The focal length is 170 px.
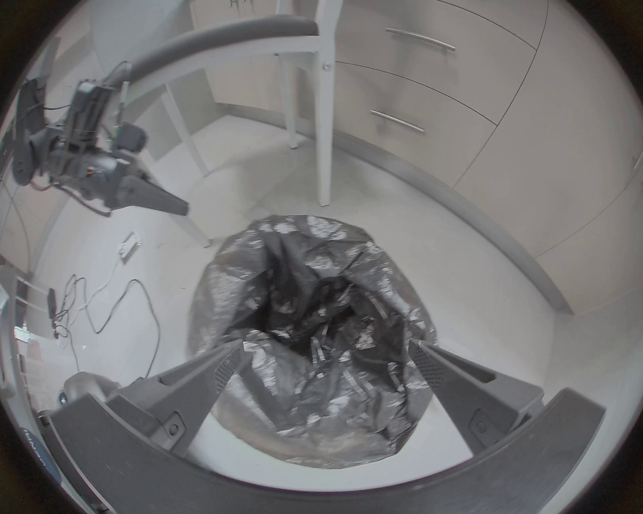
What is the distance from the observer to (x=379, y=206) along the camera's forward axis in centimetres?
51.4

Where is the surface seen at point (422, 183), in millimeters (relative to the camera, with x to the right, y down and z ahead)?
(352, -256, 527)

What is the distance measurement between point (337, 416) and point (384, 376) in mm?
55

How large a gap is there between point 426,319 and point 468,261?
487 mm

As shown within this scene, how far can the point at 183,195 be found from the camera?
0.531 m

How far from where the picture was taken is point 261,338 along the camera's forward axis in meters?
0.146

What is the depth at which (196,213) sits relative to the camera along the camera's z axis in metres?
0.496

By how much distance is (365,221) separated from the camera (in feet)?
1.606

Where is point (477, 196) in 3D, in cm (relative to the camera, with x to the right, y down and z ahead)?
(44.5, -17.2, 37.6)

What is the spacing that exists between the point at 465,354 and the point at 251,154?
99.5cm

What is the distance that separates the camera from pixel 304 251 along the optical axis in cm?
16.0

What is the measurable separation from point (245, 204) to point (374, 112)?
46.5 centimetres

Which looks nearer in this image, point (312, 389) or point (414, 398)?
point (414, 398)

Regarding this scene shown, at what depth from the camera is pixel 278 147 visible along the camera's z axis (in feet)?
2.095

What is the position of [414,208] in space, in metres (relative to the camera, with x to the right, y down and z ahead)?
(0.306, -0.160, 0.519)

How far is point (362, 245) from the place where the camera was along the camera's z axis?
0.173 meters

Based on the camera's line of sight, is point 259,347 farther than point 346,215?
No

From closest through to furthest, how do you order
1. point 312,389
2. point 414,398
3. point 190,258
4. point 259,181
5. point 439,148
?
point 414,398 → point 312,389 → point 439,148 → point 190,258 → point 259,181

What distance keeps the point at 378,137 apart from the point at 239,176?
1.618ft

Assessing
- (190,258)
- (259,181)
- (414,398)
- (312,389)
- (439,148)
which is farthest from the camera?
(259,181)

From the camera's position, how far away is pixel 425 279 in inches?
16.59

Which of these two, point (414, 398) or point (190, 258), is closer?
point (414, 398)

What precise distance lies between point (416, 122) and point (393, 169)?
22.1 cm
